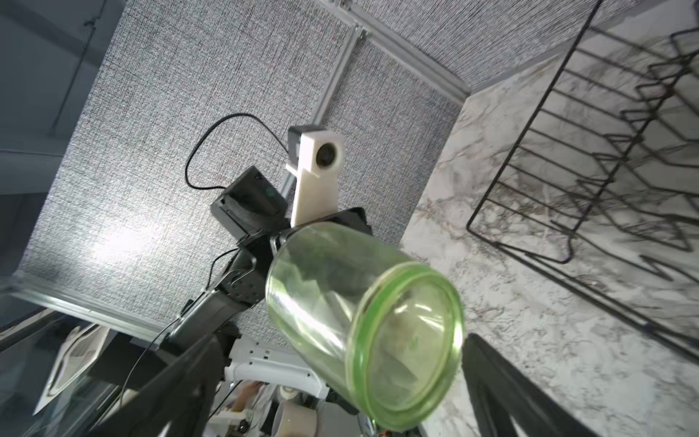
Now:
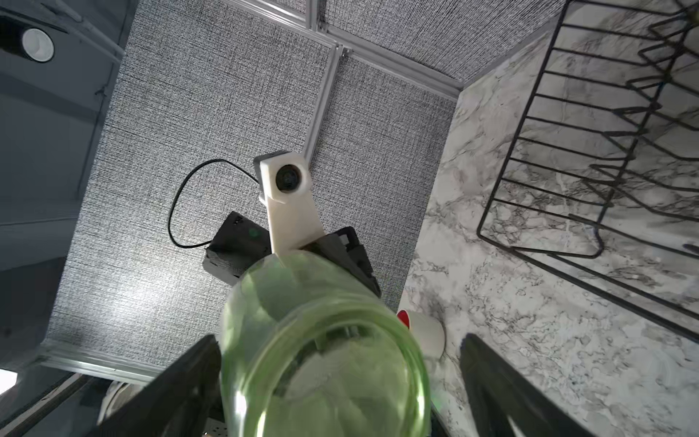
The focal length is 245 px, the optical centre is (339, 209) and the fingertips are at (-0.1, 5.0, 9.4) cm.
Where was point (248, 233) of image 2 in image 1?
[265, 191]
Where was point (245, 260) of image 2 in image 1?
[256, 217]
